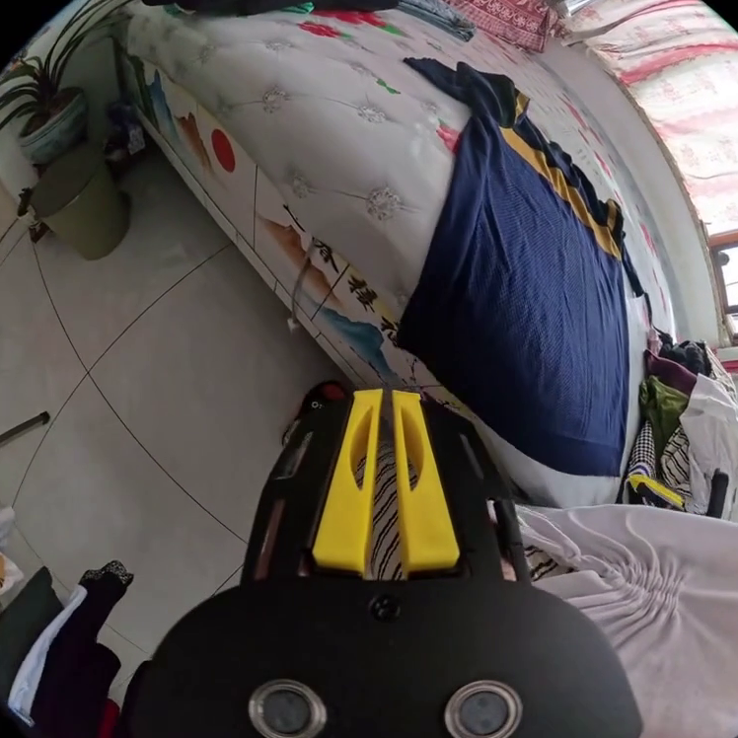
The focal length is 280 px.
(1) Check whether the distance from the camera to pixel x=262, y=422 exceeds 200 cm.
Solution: no
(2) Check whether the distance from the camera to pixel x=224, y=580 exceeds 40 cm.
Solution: yes
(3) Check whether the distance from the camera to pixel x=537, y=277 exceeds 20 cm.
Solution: yes
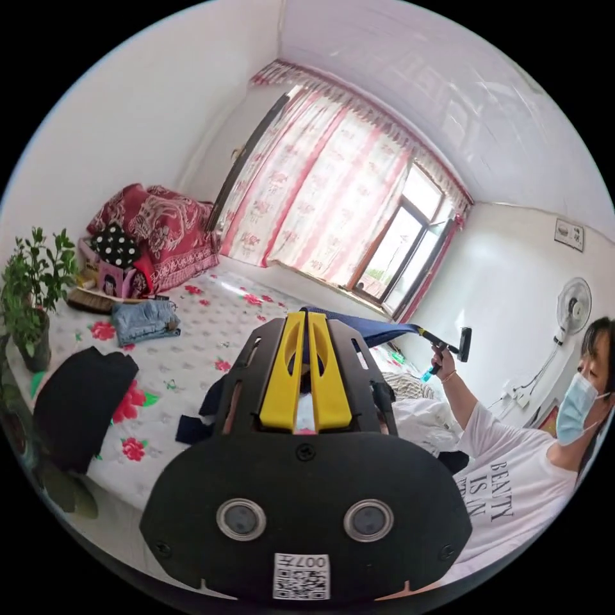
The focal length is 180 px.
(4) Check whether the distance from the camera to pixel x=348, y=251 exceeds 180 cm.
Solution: yes
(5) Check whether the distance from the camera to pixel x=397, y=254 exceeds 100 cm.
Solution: yes
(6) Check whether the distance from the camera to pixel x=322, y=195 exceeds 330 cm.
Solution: no
